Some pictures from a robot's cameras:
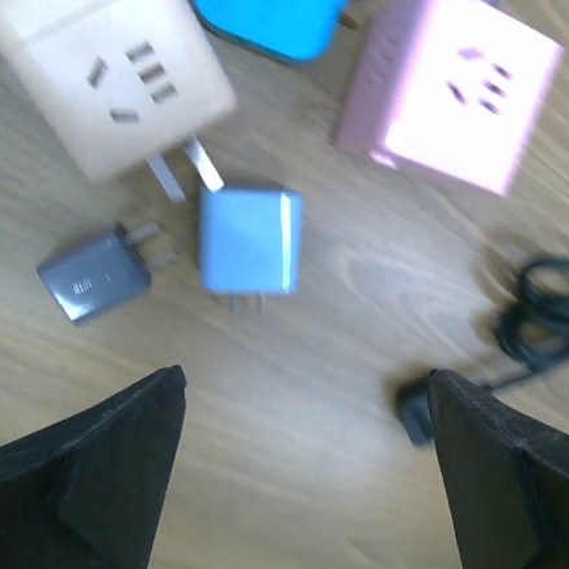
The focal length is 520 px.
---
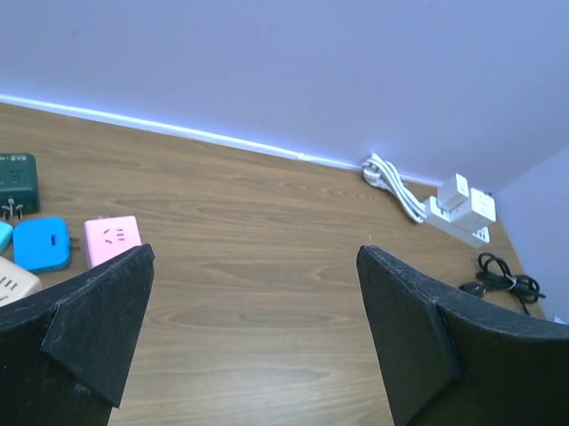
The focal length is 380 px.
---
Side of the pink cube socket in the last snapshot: left.
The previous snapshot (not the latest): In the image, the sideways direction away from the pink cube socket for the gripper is left.
